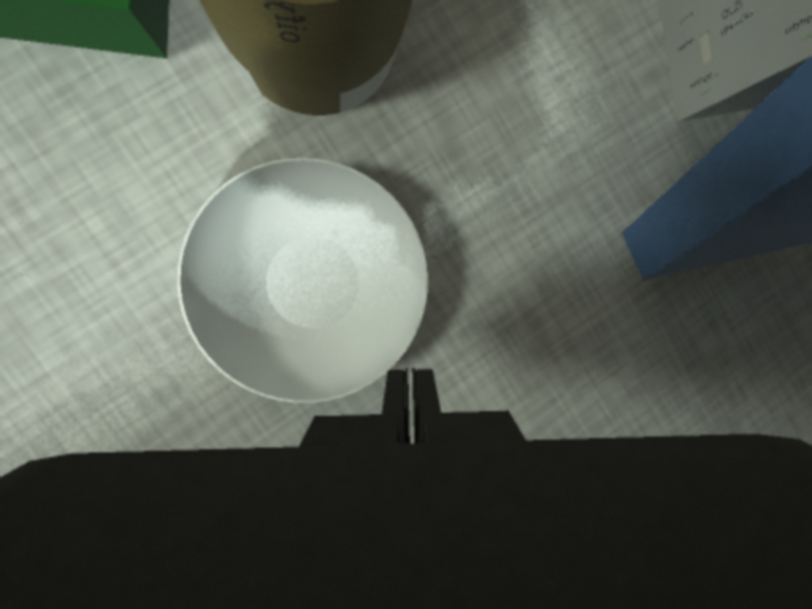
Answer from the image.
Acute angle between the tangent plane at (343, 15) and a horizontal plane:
90 deg
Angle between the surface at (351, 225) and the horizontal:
37 deg
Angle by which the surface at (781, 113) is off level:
90 deg
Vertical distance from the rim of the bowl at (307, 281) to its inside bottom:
0.037 metres
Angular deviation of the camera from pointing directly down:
9 deg
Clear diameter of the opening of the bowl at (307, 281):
0.099 metres
